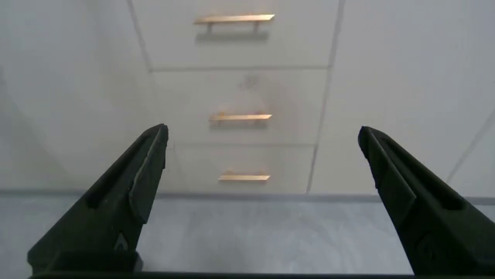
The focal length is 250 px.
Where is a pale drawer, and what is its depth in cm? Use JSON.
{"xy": [289, 42], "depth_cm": 53.2}
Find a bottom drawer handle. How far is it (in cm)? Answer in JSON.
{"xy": [229, 177], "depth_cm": 82.5}
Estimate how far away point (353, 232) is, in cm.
81.1
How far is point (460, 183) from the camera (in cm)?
81.9
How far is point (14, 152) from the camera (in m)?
0.814
